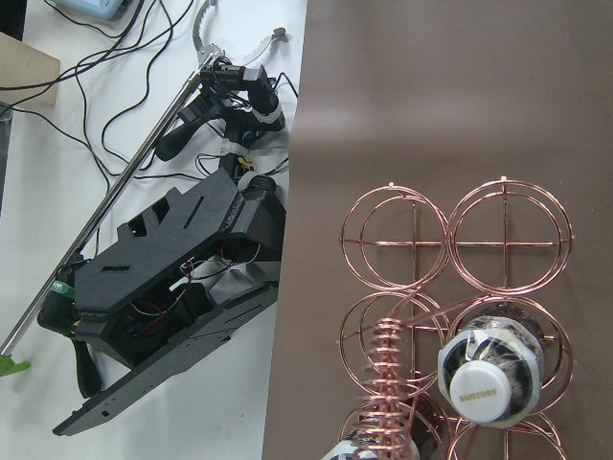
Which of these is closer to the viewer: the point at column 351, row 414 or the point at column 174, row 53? point at column 351, row 414
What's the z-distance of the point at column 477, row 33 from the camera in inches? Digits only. 18.2
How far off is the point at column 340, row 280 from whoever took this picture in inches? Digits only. 19.6
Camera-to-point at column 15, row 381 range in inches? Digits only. 32.2
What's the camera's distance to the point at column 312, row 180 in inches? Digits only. 20.5
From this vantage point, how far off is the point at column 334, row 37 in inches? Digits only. 20.7
